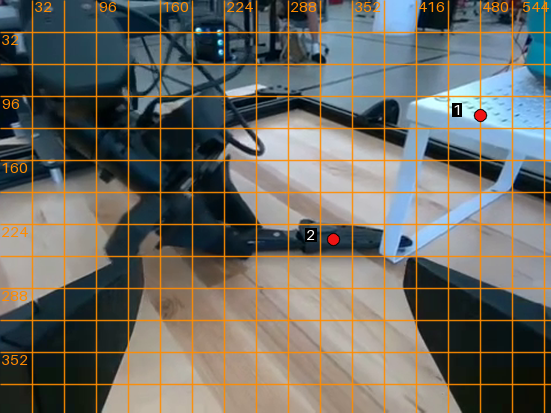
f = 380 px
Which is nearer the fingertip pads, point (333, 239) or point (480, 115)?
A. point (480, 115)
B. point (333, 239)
A. point (480, 115)

